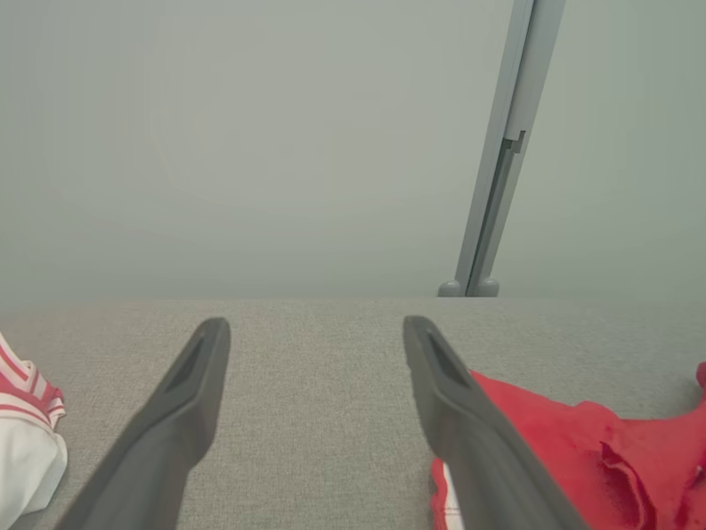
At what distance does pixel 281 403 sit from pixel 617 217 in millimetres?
742

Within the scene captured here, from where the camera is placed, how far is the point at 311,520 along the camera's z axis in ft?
0.774

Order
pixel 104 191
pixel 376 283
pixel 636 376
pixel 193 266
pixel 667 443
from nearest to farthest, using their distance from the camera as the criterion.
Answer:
pixel 667 443
pixel 636 376
pixel 104 191
pixel 193 266
pixel 376 283

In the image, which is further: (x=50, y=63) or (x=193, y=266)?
(x=193, y=266)

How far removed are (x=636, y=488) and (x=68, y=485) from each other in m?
0.315

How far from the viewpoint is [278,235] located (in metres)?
0.724

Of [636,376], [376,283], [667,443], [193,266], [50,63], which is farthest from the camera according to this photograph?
[376,283]

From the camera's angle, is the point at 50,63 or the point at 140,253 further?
the point at 140,253

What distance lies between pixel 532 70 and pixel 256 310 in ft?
1.819

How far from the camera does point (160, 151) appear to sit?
63.8 cm

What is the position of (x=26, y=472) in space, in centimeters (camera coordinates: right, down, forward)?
(-17.6, 11.1, 21.2)

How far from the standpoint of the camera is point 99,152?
0.621 meters

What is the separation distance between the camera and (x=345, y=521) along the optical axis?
0.238 m

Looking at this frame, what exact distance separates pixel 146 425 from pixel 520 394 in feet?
0.986

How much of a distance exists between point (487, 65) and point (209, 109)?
40.8 centimetres

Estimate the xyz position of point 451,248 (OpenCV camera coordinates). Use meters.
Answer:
(0.175, -0.027, 0.791)

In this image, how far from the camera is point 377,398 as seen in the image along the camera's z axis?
32.8 centimetres

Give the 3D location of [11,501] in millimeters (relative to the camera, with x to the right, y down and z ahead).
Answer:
(-175, 121, 199)

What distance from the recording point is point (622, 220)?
812mm

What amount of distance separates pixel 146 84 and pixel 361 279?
44.7cm

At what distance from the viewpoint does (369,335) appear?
41.3cm

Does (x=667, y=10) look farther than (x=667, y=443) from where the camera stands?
Yes

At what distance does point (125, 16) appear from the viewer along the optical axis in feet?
1.841
